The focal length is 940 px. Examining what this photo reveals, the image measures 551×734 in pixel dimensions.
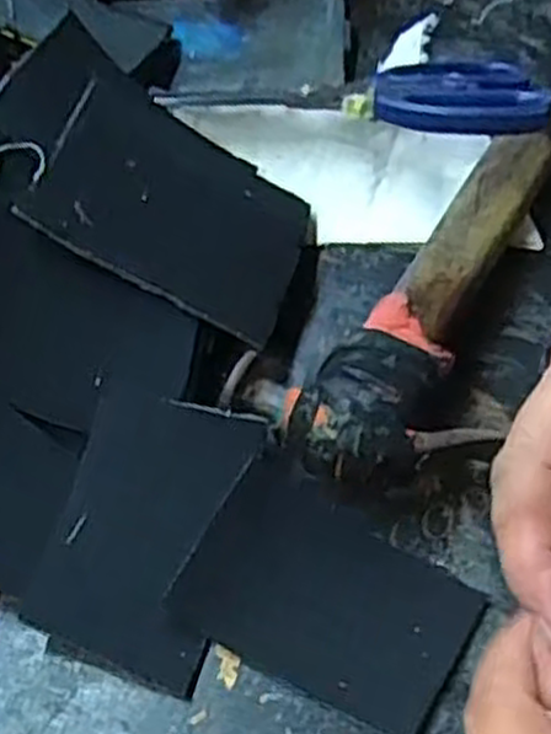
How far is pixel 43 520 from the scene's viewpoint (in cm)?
36.2

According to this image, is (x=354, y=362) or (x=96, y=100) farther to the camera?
(x=96, y=100)

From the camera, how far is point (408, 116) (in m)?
0.438

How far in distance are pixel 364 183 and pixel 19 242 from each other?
6.77 inches

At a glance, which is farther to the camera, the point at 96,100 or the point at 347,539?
the point at 96,100

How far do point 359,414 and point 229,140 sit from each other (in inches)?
7.05

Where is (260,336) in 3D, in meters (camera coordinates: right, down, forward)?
(-0.006, -0.012, 0.403)

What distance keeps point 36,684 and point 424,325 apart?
20.7 centimetres

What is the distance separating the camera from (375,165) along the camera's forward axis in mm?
474

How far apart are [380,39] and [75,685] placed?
374 mm

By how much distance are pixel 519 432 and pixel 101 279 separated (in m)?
0.218

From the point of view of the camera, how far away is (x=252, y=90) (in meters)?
0.510

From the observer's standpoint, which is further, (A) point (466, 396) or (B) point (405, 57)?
(B) point (405, 57)

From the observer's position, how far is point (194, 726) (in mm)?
326

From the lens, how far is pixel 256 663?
1.108ft

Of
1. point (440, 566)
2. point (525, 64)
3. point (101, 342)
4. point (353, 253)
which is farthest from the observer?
point (525, 64)

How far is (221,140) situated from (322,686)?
0.872 ft

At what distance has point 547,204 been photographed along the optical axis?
464 mm

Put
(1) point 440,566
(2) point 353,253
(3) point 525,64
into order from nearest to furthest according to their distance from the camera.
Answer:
(1) point 440,566, (2) point 353,253, (3) point 525,64

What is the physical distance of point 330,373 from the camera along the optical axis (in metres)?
0.366

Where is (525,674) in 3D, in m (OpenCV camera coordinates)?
(0.063, 0.077, 0.226)

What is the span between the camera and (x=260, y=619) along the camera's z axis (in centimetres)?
34.6

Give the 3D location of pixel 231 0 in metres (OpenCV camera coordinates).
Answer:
(-0.023, -0.191, 0.533)
